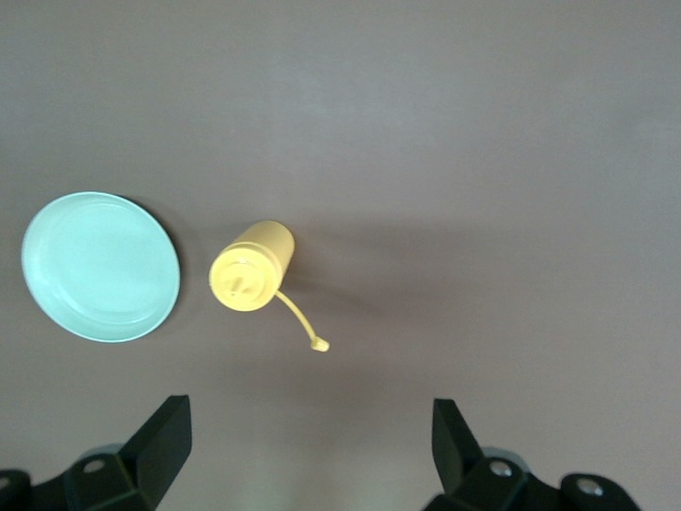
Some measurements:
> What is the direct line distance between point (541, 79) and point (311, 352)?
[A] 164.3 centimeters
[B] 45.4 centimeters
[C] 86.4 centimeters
B
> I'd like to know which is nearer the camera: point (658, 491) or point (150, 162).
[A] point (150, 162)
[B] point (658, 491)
A
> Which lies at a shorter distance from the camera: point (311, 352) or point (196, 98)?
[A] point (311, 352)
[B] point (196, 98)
B
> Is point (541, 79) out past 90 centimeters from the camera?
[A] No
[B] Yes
A
